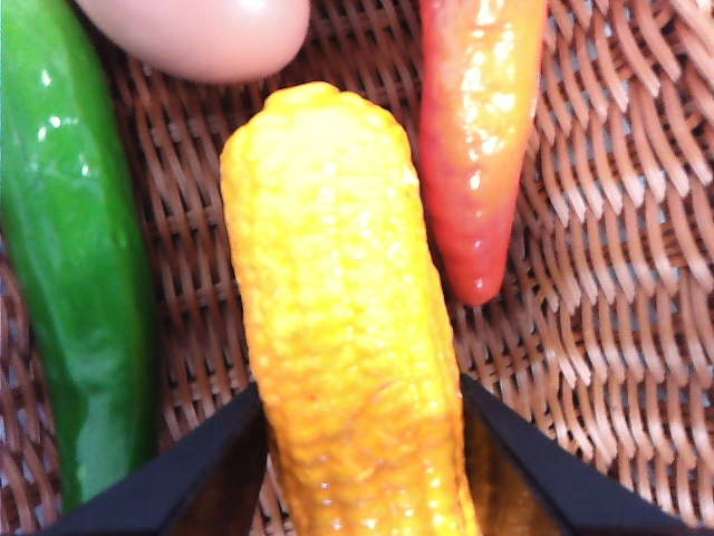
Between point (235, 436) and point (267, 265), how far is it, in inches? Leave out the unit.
1.3
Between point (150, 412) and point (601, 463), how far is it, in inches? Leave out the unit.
4.8
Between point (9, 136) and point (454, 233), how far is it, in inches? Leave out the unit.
4.2
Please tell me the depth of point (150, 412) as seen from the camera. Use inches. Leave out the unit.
4.8
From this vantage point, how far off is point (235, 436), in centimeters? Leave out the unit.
9.4
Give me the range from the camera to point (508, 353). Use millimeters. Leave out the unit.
151
